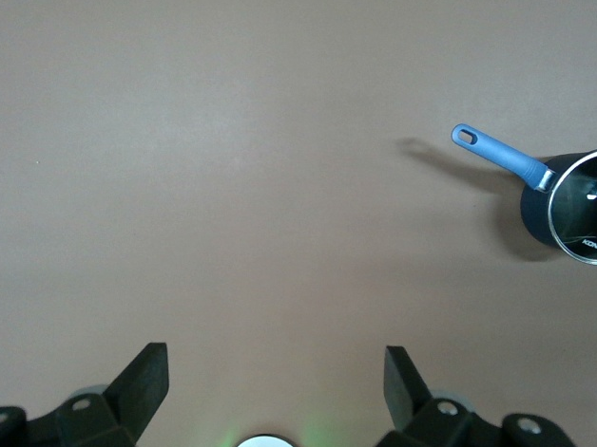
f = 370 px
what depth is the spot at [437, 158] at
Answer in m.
About 0.615 m
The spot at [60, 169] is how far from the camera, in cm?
About 64.2 cm
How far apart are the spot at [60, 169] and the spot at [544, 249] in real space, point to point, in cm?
About 85.4 cm
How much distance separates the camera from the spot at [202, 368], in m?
About 0.689 m
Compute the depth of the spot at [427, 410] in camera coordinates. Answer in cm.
About 10.5 cm
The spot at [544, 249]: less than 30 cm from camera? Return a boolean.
False
